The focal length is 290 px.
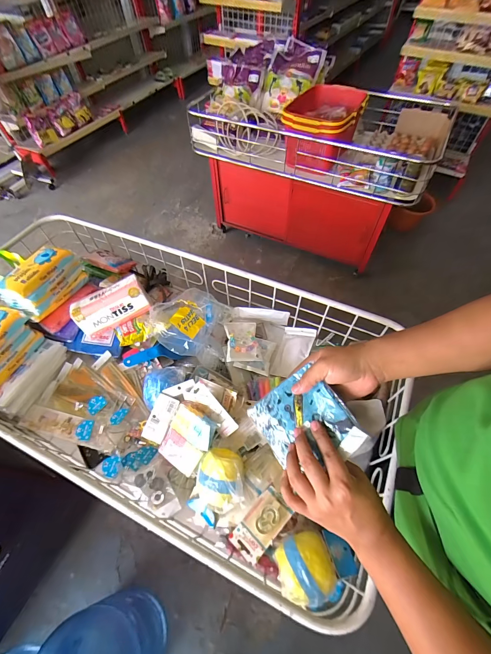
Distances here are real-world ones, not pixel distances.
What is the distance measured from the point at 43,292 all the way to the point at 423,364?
35.09 inches

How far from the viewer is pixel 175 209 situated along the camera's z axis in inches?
95.54

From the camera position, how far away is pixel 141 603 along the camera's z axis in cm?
91.7

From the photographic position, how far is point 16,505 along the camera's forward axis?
1030mm

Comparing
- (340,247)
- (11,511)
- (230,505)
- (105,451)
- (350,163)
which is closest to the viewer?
(230,505)

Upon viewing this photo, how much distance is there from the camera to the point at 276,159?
1.487 m

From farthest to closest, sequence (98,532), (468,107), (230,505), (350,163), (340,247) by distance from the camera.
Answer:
1. (468,107)
2. (340,247)
3. (350,163)
4. (98,532)
5. (230,505)

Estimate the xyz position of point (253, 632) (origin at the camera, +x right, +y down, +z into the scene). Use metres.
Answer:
(0.027, 1.049, 0.989)

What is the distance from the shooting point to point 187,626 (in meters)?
0.988

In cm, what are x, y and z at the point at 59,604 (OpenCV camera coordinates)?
(-68.2, 102.1, 105.9)

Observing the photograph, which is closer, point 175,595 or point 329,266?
point 175,595

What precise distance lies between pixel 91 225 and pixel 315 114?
4.103 ft

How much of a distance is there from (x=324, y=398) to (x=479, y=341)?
20.1 cm

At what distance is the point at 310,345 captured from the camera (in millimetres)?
848

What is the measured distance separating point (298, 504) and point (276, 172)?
1553 millimetres

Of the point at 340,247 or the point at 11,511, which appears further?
the point at 340,247

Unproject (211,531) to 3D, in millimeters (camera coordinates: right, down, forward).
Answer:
(-75, 450, 633)

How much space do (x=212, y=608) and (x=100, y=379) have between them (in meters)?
0.939

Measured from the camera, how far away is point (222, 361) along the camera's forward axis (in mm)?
821

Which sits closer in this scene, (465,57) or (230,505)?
(230,505)

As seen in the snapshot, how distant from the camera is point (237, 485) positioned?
1.832 ft

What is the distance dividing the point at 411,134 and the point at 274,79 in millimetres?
798

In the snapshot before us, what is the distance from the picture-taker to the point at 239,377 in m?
0.772
